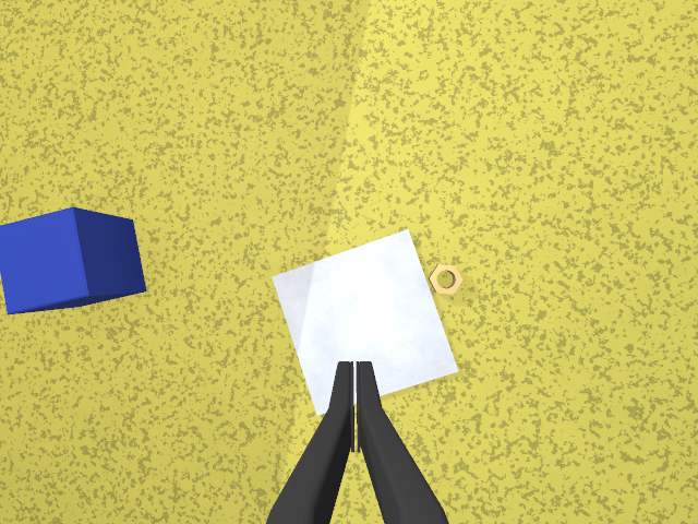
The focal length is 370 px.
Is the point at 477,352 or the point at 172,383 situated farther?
the point at 172,383

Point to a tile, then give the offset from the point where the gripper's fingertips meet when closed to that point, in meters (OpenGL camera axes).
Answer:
(365, 318), offset (0.009, 0.007, -0.112)

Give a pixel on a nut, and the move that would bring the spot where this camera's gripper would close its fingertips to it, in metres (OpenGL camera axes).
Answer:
(455, 278), offset (0.069, 0.035, -0.102)

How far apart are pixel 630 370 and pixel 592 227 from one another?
97mm

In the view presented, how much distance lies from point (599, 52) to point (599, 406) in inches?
9.38

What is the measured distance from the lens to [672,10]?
24.5 cm

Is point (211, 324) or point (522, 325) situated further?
point (211, 324)

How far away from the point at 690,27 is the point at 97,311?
46.5cm

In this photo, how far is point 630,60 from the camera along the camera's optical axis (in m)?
0.247

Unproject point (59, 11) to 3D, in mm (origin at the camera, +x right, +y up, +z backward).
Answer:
(-231, 200, -292)

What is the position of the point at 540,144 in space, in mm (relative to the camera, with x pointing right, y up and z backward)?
(132, 81, -251)

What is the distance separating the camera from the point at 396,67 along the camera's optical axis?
0.863 feet

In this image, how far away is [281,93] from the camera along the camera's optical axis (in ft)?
0.889

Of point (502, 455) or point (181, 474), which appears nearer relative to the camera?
point (502, 455)

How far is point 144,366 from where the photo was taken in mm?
276

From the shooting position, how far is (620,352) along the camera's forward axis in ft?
0.794

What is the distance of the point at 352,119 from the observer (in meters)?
0.265

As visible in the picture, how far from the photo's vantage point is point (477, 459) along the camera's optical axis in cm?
24.9

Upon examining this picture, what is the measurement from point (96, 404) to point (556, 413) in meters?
0.333

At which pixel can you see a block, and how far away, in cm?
(69,260), 22.3 cm
